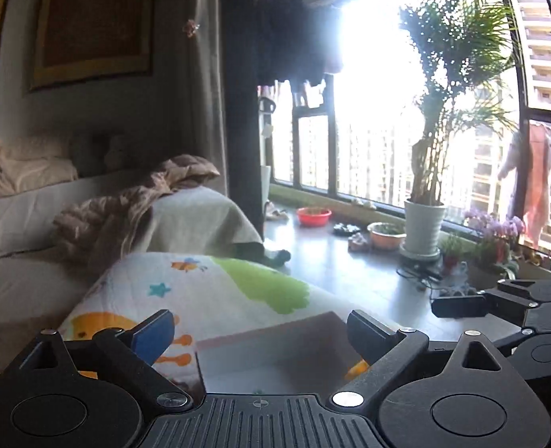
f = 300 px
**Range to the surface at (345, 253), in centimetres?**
221.6 cm

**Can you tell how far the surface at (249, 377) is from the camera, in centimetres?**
35.8 cm

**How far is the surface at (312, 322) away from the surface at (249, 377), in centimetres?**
11.4 cm

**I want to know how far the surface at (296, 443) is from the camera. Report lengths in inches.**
1.8 in

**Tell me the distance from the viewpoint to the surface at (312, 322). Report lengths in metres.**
0.396 m

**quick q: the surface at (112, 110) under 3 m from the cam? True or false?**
True

